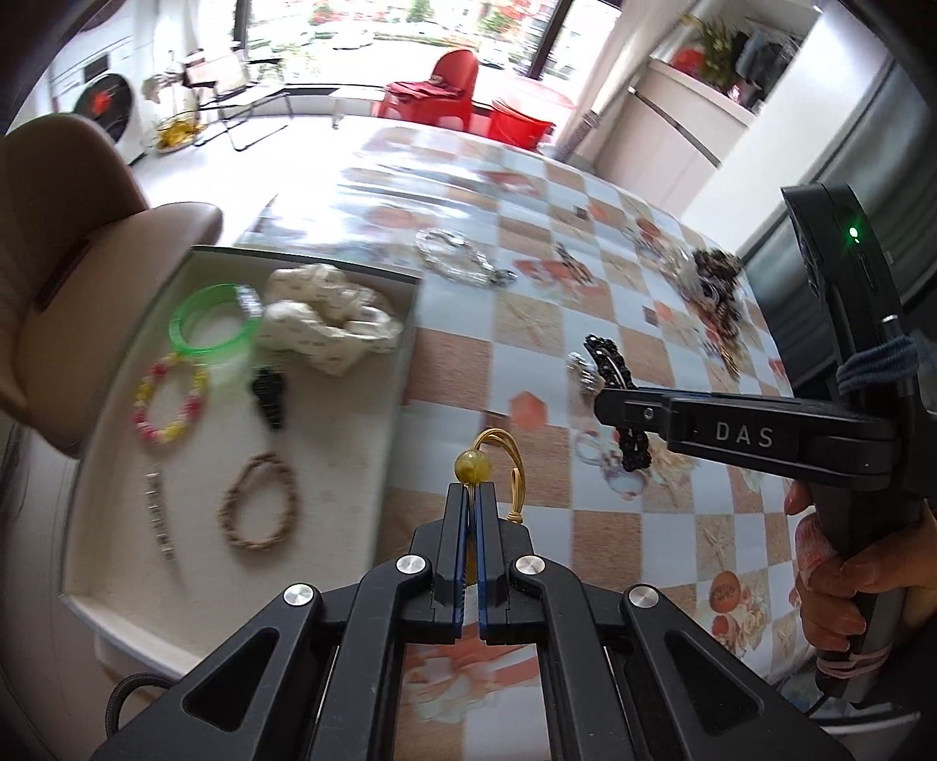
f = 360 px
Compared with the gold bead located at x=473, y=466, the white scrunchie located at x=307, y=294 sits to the left in the photo.
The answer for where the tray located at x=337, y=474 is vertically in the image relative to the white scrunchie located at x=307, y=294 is down.
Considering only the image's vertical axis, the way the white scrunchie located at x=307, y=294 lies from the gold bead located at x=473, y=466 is up.
